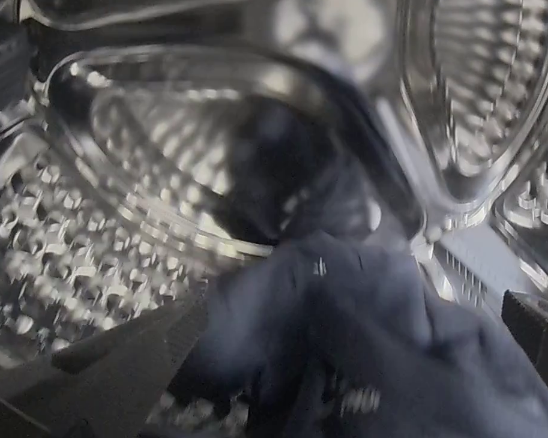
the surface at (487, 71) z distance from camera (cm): 21.1
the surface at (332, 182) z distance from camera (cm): 26.7
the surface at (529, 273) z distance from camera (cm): 21.5
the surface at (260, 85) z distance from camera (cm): 21.4
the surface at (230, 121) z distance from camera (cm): 22.6
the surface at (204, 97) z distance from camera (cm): 22.8
